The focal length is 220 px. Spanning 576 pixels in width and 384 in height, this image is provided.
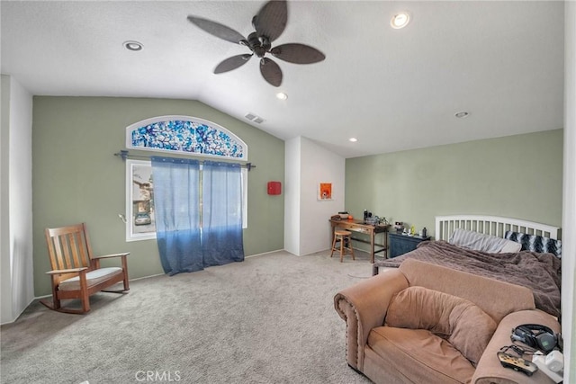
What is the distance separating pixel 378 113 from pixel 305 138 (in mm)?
1737

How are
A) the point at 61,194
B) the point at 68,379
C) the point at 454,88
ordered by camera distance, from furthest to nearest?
the point at 61,194, the point at 454,88, the point at 68,379

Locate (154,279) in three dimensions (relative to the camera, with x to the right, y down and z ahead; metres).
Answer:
(-2.10, 1.37, 3.50)

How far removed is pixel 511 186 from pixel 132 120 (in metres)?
5.85

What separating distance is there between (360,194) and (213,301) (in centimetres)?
385

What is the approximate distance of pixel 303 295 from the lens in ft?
9.84

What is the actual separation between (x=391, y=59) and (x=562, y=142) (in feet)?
9.11

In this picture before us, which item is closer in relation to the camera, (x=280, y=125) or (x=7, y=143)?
(x=7, y=143)

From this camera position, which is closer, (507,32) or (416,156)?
(507,32)

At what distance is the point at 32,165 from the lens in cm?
284

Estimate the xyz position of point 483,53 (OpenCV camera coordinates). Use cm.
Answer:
(176, -125, 201)

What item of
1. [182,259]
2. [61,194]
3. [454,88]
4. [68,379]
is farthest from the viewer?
[182,259]

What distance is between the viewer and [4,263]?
2303 mm

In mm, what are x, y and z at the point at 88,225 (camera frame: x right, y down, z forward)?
(-2828, 472, 3160)

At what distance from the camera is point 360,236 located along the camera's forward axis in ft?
17.2

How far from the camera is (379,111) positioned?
322 cm

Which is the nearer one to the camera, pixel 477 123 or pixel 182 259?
pixel 477 123

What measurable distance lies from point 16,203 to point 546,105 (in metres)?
6.13

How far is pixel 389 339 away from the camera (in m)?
1.56

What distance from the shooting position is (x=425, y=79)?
2.43 meters

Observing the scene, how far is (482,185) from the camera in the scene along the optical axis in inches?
141

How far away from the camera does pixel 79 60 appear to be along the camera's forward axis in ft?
7.64

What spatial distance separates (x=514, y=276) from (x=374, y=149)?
3.05 metres
